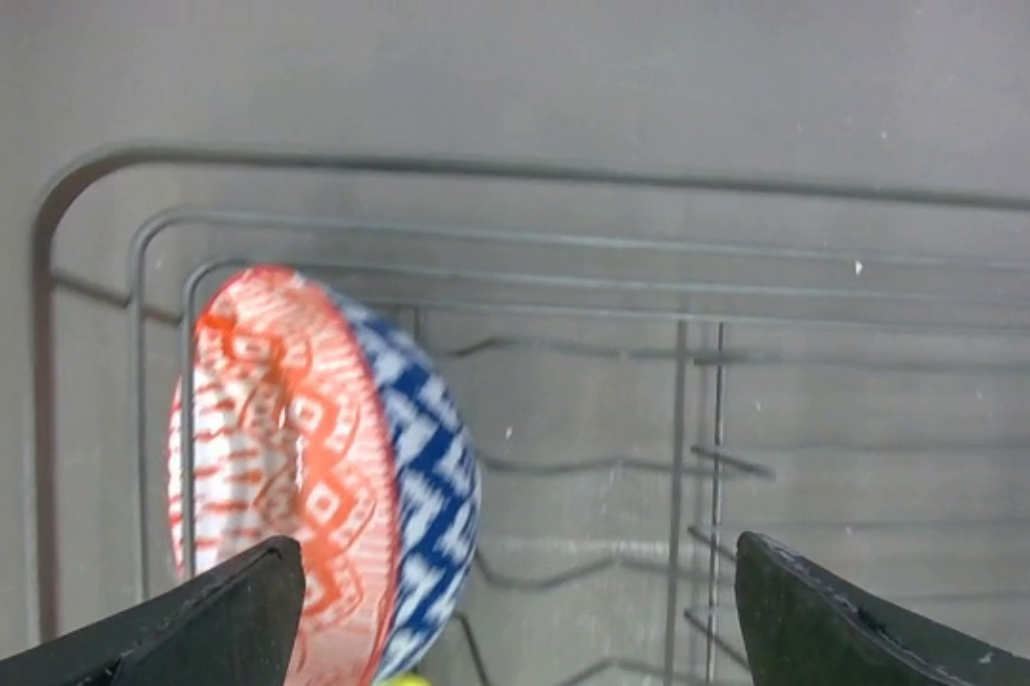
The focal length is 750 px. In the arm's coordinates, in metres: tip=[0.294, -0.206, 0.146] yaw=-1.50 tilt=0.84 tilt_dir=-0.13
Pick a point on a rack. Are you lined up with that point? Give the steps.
Rack: pixel (549, 283)
Going straight down, the gripper lands at: (489, 531)
Error right in the picture ≈ 0.039 m
Error up in the picture ≈ 0.077 m
Picture right, in the arm's axes = (cos(yaw), sin(yaw)) = (cos(-1.50), sin(-1.50)) = (0.071, -0.997)
Picture up, in the arm's axes = (-sin(yaw), cos(yaw)) = (0.997, 0.071)
Move = error right × picture right + error up × picture up = 0.039 × (0.071, -0.997) + 0.077 × (0.997, 0.071) = (0.080, -0.033) m
Target = tip + move = (0.294, -0.206) + (0.080, -0.033) = (0.374, -0.239) m
Distance to move = √(0.080² + (-0.033)²) = 0.087 m
Lined up (within 0.02 m)? 0.087 ≥ 0.02, so no
